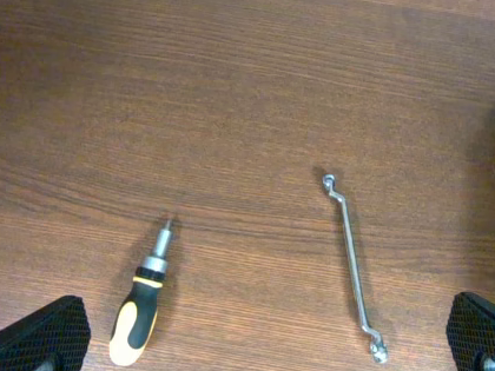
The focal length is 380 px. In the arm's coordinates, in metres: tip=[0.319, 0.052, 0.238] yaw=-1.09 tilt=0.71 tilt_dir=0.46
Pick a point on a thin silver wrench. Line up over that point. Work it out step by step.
Thin silver wrench: pixel (378, 350)
Spot straight below the gripper: (262, 290)
Gap right in the picture ≈ 0.097 m
Gap up in the picture ≈ -0.046 m
Picture right, in the arm's axes = (cos(yaw), sin(yaw)) = (cos(-1.09), sin(-1.09)) = (0.462, -0.887)
Picture up, in the arm's axes = (-sin(yaw), cos(yaw)) = (0.887, 0.462)
Move = gap right × picture right + gap up × picture up = 0.097 × (0.462, -0.887) + (-0.046) × (0.887, 0.462) = (0.004, -0.107) m
New position = tip + move = (0.319, 0.052) + (0.004, -0.107) = (0.323, -0.055) m
Length of the move = √(0.004² + (-0.107)²) = 0.107 m
Already lined up (within 0.02 m)? 0.107 ≥ 0.02, so no
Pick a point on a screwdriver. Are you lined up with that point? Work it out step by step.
Screwdriver: pixel (137, 312)
Spot straight below the gripper: (262, 290)
Gap right in the picture ≈ -0.098 m
Gap up in the picture ≈ -0.017 m
Picture right, in the arm's axes = (cos(yaw), sin(yaw)) = (cos(-1.09), sin(-1.09)) = (0.462, -0.887)
Picture up, in the arm's axes = (-sin(yaw), cos(yaw)) = (0.887, 0.462)
Move = gap right × picture right + gap up × picture up = -0.098 × (0.462, -0.887) + (-0.017) × (0.887, 0.462) = (-0.060, 0.079) m
New position = tip + move = (0.319, 0.052) + (-0.060, 0.079) = (0.259, 0.131) m
Length of the move = √((-0.060)² + 0.079²) = 0.099 m
Lined up (within 0.02 m)? 0.099 ≥ 0.02, so no
